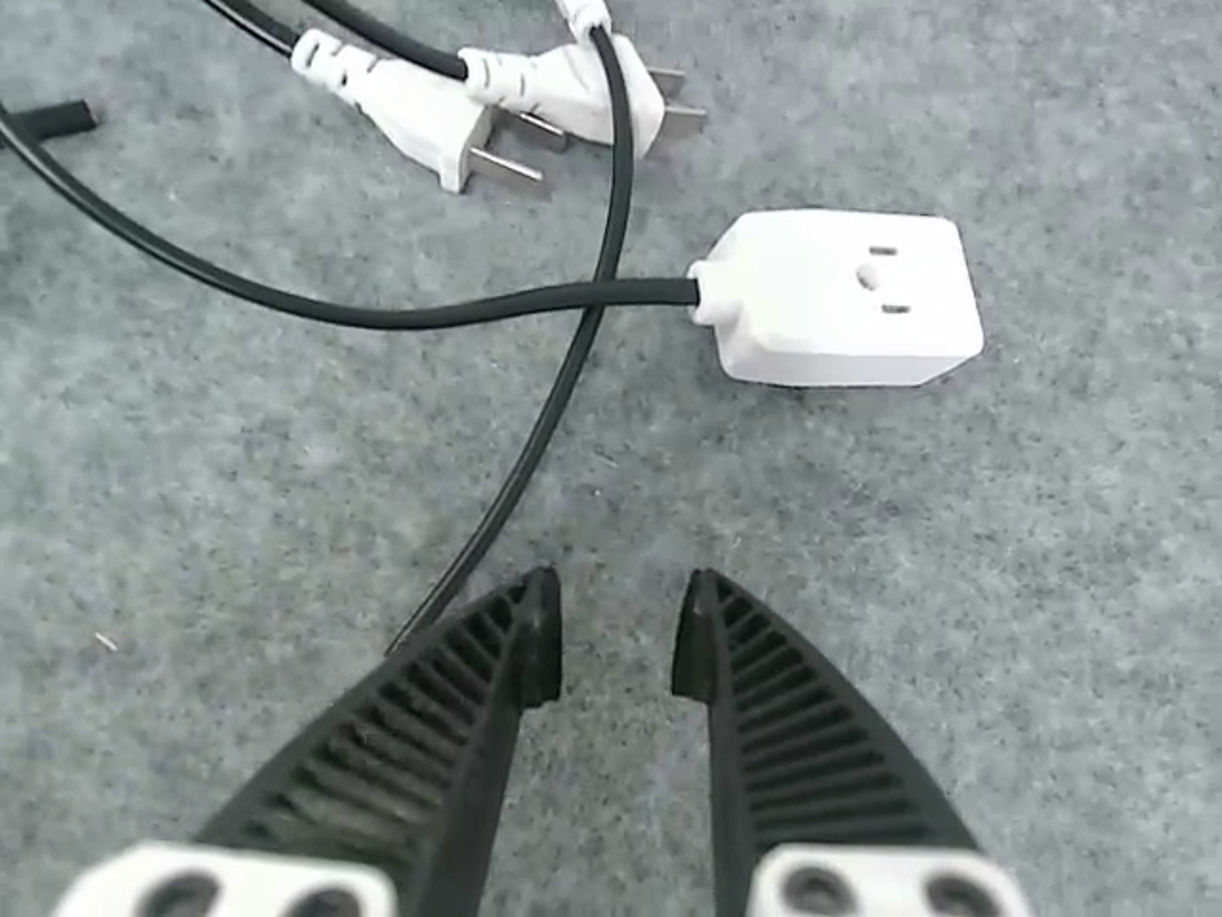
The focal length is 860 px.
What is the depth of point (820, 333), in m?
0.156
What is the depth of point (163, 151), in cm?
16.4
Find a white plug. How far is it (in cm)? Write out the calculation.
Location: (816, 297)
Edge pixels: (836, 213), (836, 386)
Span in the image = 386 - 213 = 173 px
Actual span: about 3.3 cm
Depth = focal length * actual span / span in the image = 860 * 3.3 / 173 = 16.4 cm
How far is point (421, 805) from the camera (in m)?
0.084
